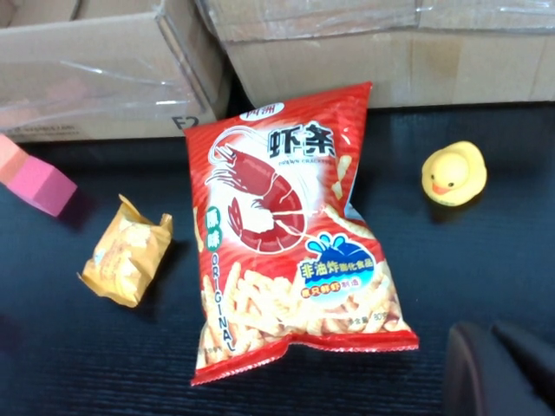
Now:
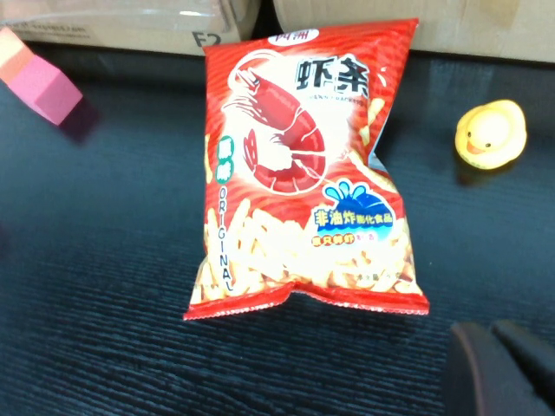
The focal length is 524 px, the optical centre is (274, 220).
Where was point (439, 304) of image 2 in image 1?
[430, 338]
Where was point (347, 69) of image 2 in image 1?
[312, 134]
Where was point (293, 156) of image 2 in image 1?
[274, 217]
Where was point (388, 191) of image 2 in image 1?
[366, 237]
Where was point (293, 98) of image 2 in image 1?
[268, 165]
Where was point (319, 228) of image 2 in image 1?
[306, 280]
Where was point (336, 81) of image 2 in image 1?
[305, 146]
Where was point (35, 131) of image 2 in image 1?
[35, 225]
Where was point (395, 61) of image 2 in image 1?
[355, 121]
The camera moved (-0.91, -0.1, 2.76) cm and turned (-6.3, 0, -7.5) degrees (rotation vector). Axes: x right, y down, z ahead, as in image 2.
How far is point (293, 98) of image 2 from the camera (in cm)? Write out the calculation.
Match in image 1: (268, 165)
Lens distortion: small
Corrected for the turn = (268, 165) rotated by (6.3, 0, 7.5) degrees = (279, 106)
Shift in x = 279 - 293 = -14 px
Pixels from centre = 279 - 274 = 5 px
Depth = (focal length × move right - pixels from centre × move ahead) / shift = (524 × (-0.91) - 5 × 2.76) / (-14) = (-476.84 - 13.8) / (-14) = -490.64 / (-14) = 35.0 cm
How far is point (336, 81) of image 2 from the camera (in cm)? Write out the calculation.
Match in image 1: (305, 146)
Lens distortion: small
Corrected for the turn = (305, 146) rotated by (6.3, 0, 7.5) degrees = (319, 91)
Shift in x = 319 - 336 = -17 px
Pixels from centre = 319 - 274 = 45 px
Depth = (focal length × move right - pixels from centre × move ahead) / shift = (524 × (-0.91) - 45 × 2.76) / (-17) = (-476.84 - 124.2) / (-17) = -601.04 / (-17) = 35.4 cm
